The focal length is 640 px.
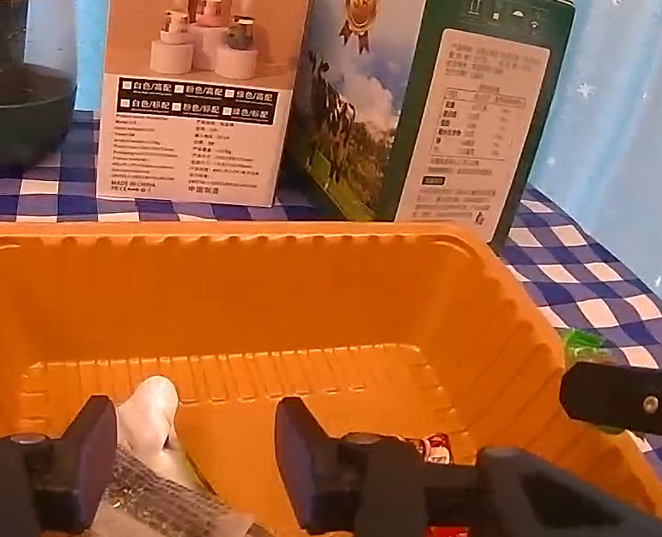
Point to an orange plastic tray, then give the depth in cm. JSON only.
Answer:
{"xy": [233, 294], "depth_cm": 30.9}

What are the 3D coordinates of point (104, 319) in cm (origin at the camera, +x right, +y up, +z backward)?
(-10.6, -2.5, -28.8)

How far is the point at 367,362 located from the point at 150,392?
134 mm

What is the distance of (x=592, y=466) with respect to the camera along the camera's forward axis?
25.9cm

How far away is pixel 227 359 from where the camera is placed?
0.32 m

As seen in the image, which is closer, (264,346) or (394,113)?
(264,346)

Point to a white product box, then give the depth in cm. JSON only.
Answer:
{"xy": [202, 64], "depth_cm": 40.9}

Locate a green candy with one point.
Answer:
(582, 343)

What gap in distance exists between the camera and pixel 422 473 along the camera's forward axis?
9.2cm

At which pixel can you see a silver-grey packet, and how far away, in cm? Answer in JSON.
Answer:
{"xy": [162, 506], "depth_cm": 20.3}

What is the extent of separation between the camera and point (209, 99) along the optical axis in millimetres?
424

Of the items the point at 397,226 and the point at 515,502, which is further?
the point at 397,226

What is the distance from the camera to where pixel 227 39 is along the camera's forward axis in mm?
405

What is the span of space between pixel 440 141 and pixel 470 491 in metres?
0.34

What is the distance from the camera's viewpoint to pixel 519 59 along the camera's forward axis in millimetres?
397

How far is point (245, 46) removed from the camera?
41.0 cm

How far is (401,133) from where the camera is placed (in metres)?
0.39

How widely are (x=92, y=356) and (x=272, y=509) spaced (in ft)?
0.38

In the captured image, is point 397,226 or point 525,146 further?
point 525,146

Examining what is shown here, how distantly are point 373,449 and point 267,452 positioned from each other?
19.3cm

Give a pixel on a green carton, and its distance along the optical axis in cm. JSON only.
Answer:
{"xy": [440, 91], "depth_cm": 38.7}

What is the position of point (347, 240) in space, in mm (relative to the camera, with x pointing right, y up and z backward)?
(8, 14, -324)
